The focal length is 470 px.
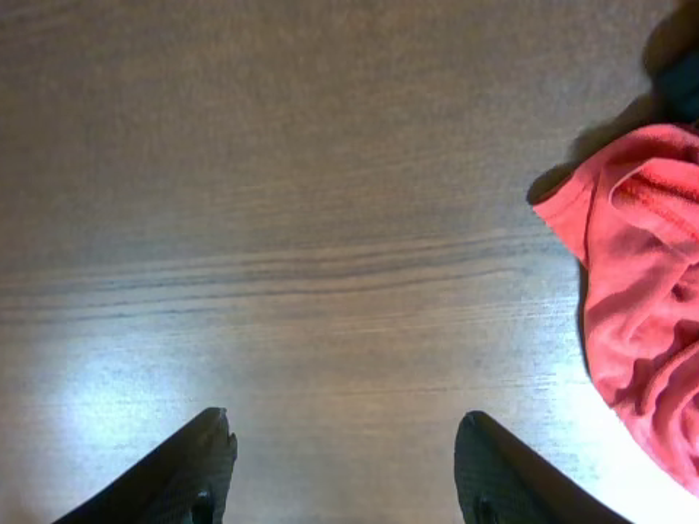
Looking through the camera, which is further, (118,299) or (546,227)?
(118,299)

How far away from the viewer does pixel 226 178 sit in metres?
0.261

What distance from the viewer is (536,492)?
0.202 feet

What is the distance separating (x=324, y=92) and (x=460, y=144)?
73 millimetres

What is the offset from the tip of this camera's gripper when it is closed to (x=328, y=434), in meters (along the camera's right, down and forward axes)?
(-0.013, 0.081, 0.221)

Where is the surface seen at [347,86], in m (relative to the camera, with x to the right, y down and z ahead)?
(-0.001, -0.087, 0.234)

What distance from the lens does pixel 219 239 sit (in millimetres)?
276

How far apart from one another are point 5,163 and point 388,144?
23.1cm

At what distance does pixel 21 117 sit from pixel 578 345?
0.343m

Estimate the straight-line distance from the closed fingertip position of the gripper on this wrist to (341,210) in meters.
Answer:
0.175

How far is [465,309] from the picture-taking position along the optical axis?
0.268m

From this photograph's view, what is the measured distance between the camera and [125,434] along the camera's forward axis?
0.347 m

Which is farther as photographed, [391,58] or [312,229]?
[312,229]

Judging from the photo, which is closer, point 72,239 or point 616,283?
point 616,283

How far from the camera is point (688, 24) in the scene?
8.03 inches

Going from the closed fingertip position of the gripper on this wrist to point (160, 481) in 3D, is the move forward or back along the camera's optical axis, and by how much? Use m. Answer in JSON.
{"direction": "back", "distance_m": 0.032}

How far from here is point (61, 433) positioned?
357mm

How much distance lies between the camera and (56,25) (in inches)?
9.64

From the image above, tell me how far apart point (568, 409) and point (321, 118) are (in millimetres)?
220

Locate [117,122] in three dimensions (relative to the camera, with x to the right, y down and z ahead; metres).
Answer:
(-0.129, -0.077, 0.259)

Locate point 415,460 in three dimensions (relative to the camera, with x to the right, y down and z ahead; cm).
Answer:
(4.4, 13.2, 31.3)

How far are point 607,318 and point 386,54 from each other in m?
0.175

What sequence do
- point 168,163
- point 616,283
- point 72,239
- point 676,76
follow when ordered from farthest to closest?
point 72,239, point 168,163, point 616,283, point 676,76

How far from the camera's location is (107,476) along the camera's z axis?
0.368 metres

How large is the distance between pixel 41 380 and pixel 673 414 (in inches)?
16.06

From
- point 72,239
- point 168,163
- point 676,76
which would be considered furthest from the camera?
point 72,239

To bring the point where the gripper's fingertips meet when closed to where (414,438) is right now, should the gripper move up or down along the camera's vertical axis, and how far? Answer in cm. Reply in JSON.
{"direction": "down", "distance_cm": 8.0}
